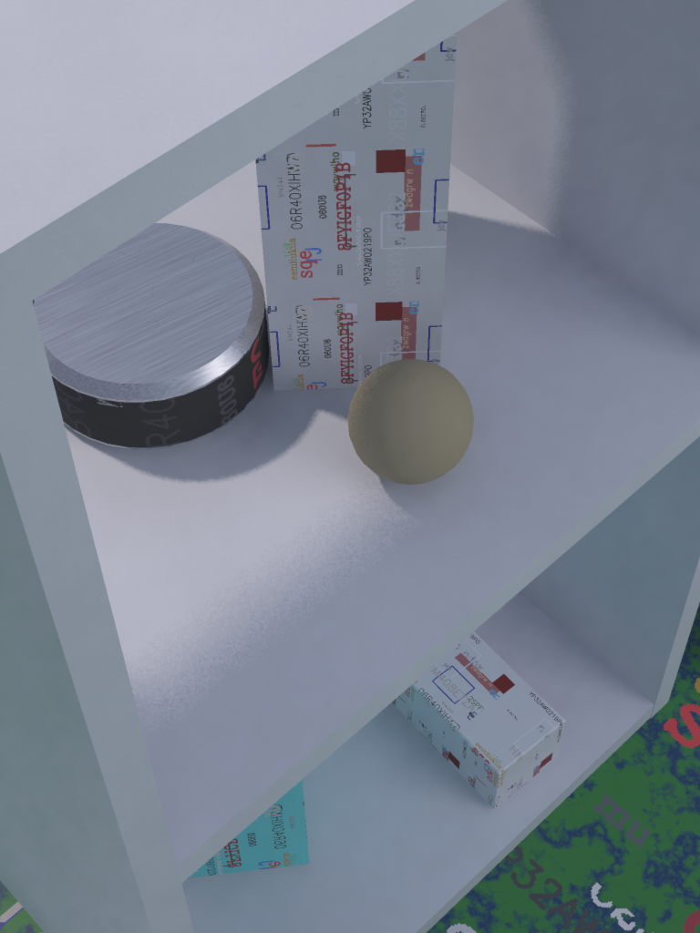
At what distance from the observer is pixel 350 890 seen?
716 millimetres

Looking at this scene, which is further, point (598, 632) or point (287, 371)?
point (598, 632)

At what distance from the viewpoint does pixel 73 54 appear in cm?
28.0

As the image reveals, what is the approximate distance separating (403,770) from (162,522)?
0.891 feet

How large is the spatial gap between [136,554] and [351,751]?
0.887 ft

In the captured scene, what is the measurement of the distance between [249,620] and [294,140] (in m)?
0.15

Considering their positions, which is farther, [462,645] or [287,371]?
[462,645]

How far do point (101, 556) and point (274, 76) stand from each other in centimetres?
27.5

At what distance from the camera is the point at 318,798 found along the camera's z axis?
2.440 ft

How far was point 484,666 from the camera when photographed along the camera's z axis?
0.74 metres

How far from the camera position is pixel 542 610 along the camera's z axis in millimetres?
804

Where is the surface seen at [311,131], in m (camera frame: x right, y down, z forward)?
(-0.012, -0.101, 0.467)

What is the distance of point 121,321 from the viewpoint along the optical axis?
53.9 cm

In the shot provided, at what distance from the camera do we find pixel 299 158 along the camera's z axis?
0.48 meters

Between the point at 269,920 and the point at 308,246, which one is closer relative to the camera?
the point at 308,246

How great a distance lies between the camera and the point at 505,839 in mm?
730

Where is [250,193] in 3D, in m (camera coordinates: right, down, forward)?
(-0.040, -0.110, 0.627)

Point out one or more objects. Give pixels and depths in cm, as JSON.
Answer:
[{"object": "can", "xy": [157, 339], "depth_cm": 53.4}]
